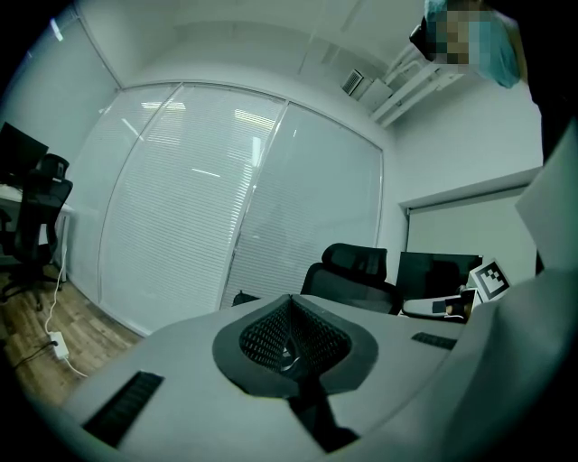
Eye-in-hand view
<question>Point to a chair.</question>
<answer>column 355, row 275</answer>
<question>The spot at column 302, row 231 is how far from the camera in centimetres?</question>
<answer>About 103.3 centimeters.</answer>
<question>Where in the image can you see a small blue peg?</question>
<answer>This photo doesn't show any small blue peg.</answer>
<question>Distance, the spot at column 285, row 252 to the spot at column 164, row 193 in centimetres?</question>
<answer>Just about 100.3 centimeters.</answer>
